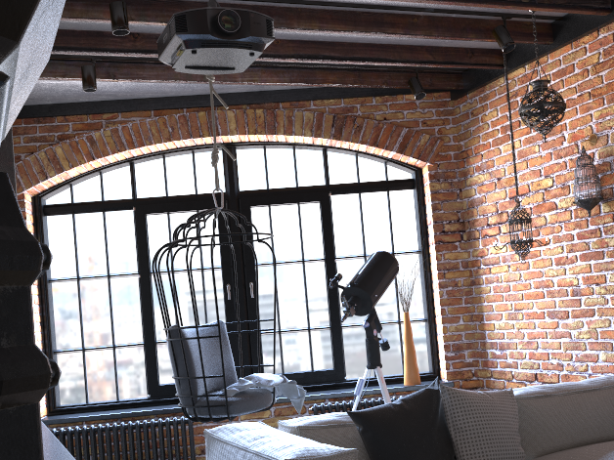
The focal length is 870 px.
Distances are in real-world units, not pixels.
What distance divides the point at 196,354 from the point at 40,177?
2188 millimetres

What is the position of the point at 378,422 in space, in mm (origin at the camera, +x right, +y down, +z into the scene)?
(290, 778, 3459)

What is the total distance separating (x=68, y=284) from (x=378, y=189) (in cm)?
3811

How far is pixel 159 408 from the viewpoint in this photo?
6077 mm

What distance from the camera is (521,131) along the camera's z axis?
567 centimetres

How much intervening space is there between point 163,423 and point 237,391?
1.45 meters

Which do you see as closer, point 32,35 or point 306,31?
point 32,35

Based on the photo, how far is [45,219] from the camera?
6479mm

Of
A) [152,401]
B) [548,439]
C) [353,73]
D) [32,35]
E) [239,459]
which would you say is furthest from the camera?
[152,401]

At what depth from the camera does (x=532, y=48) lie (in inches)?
215

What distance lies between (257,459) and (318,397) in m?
3.14

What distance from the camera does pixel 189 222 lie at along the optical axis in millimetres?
4715

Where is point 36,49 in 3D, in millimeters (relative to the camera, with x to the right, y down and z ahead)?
(-94, -63, 308)

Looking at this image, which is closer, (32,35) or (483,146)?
(32,35)

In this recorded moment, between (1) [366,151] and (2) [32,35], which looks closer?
(2) [32,35]

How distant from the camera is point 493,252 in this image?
602 centimetres

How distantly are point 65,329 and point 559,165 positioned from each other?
3967cm

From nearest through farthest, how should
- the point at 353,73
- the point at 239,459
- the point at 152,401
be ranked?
the point at 239,459
the point at 353,73
the point at 152,401

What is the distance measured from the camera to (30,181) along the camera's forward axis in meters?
6.17

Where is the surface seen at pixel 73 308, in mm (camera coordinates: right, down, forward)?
(-11399, 3840, 42552)

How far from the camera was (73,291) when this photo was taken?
42.6 m

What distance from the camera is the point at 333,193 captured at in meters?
6.60

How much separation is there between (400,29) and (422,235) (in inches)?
80.8
